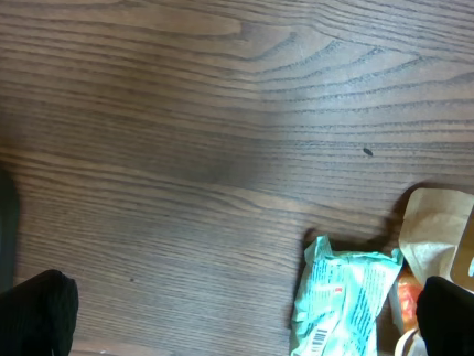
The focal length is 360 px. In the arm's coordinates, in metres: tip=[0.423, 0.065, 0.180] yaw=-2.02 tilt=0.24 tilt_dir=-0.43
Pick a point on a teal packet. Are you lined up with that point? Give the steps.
Teal packet: at (348, 279)
Spot straight below the gripper: (243, 159)
Offset right in the picture ≈ 0.078 m
Offset up in the picture ≈ -0.084 m
Picture right, in the arm's axes = (cos(yaw), sin(yaw)) = (cos(-2.02), sin(-2.02)) = (-0.434, -0.901)
Picture up, in the arm's axes = (-sin(yaw), cos(yaw)) = (0.901, -0.434)
Move = offset right × picture right + offset up × picture up = 0.078 × (-0.434, -0.901) + (-0.084) × (0.901, -0.434) = (-0.110, -0.034) m
Goal = tip + move = (0.423, 0.065) + (-0.110, -0.034) = (0.313, 0.031) m
Length of the move = √((-0.110)² + (-0.034)²) = 0.115 m
Lined up (within 0.02 m)? 0.115 ≥ 0.02, so no
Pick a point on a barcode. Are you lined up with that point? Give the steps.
Barcode: at (320, 337)
Spot straight below the gripper: (243, 159)
Offset right in the picture ≈ 0.062 m
Offset up in the picture ≈ -0.141 m
Picture right, in the arm's axes = (cos(yaw), sin(yaw)) = (cos(-2.02), sin(-2.02)) = (-0.434, -0.901)
Picture up, in the arm's axes = (-sin(yaw), cos(yaw)) = (0.901, -0.434)
Move = offset right × picture right + offset up × picture up = 0.062 × (-0.434, -0.901) + (-0.141) × (0.901, -0.434) = (-0.154, 0.005) m
Goal = tip + move = (0.423, 0.065) + (-0.154, 0.005) = (0.269, 0.070) m
Length of the move = √((-0.154)² + 0.005²) = 0.154 m
Lined up (within 0.02 m)? 0.154 ≥ 0.02, so no
